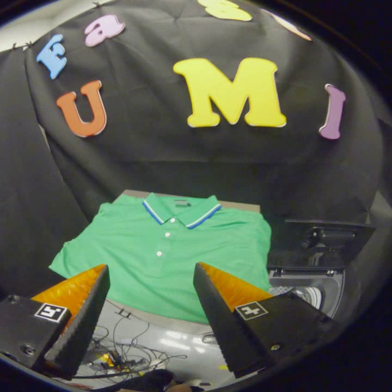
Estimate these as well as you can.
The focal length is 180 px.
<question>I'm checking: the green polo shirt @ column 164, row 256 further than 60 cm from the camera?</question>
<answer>No.</answer>
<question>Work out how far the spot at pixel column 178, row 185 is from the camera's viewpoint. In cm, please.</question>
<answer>81.1</answer>
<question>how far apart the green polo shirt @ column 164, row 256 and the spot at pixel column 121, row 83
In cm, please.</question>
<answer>67.5</answer>
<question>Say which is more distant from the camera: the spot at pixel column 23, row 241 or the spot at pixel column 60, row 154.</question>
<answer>spot at pixel column 60, row 154</answer>
